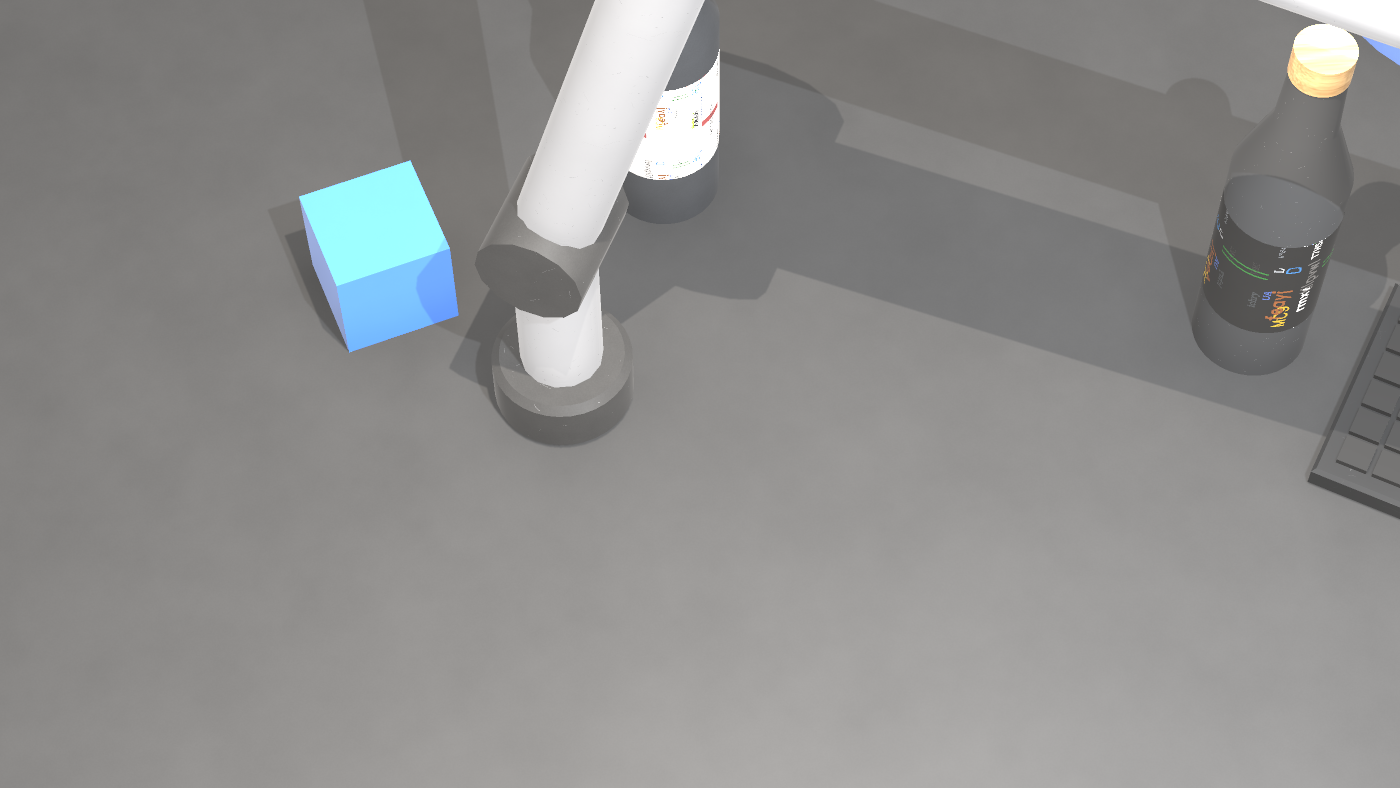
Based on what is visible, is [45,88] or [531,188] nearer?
[531,188]

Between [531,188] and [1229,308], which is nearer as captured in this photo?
[531,188]

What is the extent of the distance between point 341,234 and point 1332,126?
50.1 cm

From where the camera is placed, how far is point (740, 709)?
4.649ft

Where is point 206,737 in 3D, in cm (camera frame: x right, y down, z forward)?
(-24.0, 16.7, 141.0)

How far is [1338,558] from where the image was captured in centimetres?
146.1

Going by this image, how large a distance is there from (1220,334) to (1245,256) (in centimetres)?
7.2

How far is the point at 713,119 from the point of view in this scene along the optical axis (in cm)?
152.4

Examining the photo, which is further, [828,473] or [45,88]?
[45,88]

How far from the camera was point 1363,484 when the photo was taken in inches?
57.80

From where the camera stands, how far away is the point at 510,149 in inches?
63.08

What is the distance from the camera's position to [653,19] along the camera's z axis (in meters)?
1.200

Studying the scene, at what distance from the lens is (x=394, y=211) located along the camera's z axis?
1.504 m

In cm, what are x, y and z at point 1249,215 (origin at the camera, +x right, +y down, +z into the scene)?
(26.8, -8.7, 141.6)

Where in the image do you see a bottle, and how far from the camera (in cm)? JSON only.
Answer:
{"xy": [1280, 214], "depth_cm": 140.4}

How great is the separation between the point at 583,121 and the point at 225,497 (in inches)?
12.95

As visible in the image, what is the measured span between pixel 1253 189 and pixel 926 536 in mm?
238

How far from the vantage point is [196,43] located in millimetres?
1644
